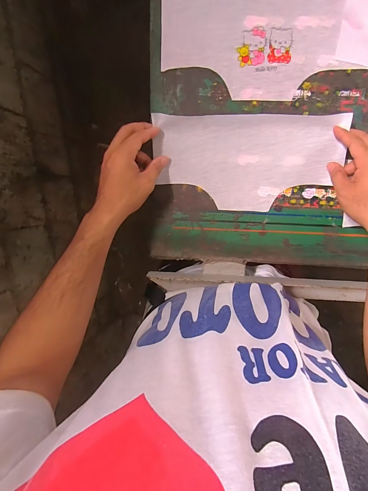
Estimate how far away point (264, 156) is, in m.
0.40
